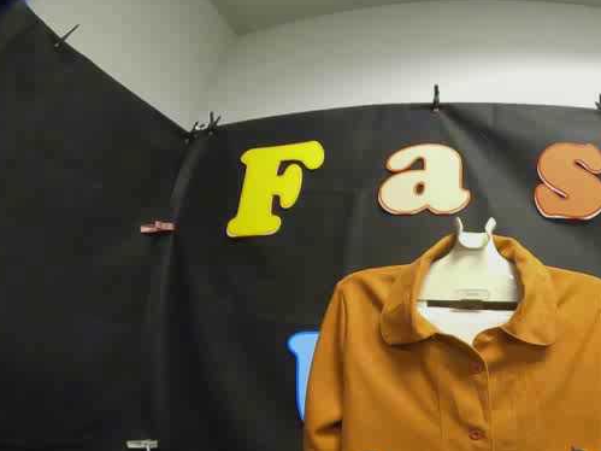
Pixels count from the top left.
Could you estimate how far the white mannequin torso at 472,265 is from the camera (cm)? Close to 49.0 centimetres.
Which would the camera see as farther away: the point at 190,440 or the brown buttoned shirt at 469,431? the point at 190,440
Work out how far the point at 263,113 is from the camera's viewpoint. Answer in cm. I'd say 173.1 centimetres.
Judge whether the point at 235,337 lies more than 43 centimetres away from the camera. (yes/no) yes
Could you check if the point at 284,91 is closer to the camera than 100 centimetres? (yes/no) no
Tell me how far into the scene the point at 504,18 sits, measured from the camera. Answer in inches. Around 58.9 inches.
